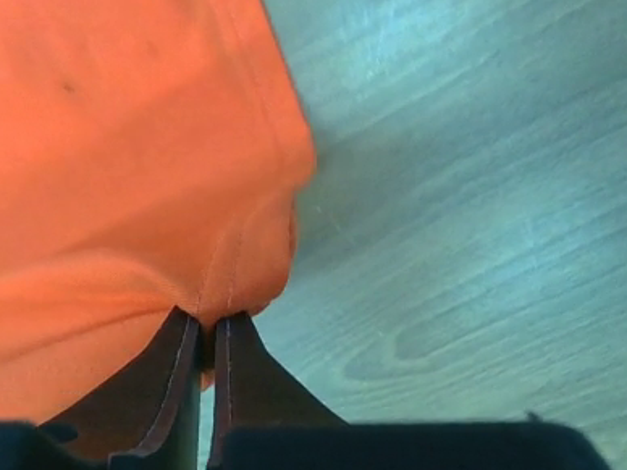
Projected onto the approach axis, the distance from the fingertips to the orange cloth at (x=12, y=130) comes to 5.3 in.
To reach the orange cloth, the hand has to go left.
